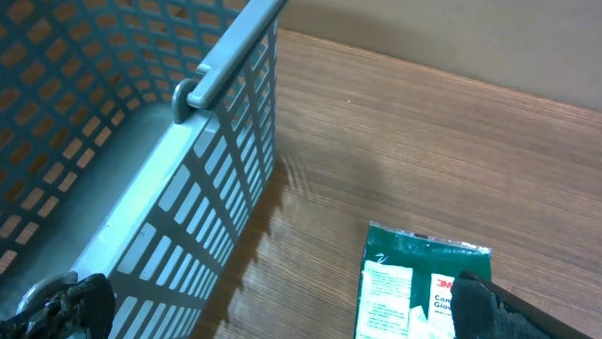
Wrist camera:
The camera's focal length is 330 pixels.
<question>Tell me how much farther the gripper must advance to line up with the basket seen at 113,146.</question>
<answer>~350 millimetres</answer>
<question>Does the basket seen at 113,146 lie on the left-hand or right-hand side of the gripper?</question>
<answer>left</answer>
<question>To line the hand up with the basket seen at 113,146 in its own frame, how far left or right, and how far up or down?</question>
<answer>left: 238 millimetres; down: 87 millimetres</answer>
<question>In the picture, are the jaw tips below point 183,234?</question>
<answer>yes</answer>
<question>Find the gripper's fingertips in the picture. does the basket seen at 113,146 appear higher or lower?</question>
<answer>higher</answer>
